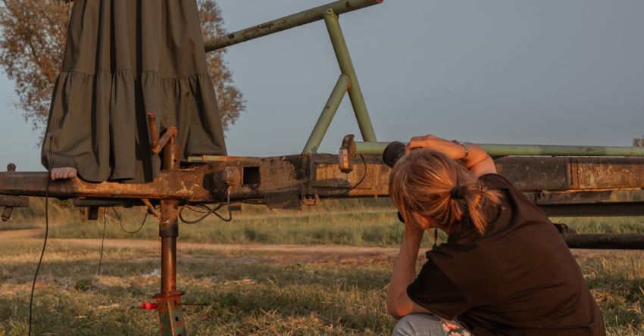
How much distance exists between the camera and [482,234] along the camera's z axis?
240 centimetres

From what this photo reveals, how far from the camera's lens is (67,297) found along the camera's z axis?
21.2ft

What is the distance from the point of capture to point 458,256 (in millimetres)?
2391

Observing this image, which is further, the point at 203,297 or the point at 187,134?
the point at 203,297

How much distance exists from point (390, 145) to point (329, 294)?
123 inches

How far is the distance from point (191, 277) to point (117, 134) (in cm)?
508

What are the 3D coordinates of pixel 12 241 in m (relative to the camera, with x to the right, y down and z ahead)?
(-6.98, 1.66, 16.08)

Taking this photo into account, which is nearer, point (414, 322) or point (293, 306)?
point (414, 322)

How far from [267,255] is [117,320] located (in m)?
7.72

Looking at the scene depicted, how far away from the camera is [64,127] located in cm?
354

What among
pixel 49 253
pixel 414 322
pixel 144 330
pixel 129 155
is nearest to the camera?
pixel 414 322

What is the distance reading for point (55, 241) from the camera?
1691cm

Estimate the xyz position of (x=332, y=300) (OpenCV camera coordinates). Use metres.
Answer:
(0.09, 1.06, 5.68)

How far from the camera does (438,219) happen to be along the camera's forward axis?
2439mm

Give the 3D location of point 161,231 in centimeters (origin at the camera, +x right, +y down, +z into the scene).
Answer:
(-86, 34, 383)

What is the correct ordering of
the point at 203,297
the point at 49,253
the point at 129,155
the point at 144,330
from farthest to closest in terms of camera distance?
the point at 49,253 → the point at 203,297 → the point at 144,330 → the point at 129,155

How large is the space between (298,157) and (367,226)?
14.9 meters

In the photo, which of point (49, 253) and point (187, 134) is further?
point (49, 253)

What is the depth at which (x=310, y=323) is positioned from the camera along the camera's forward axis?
189 inches

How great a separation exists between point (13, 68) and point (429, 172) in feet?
73.1

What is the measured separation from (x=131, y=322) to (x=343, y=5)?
9.25ft

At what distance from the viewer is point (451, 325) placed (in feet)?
8.55

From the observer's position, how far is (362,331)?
4711 mm
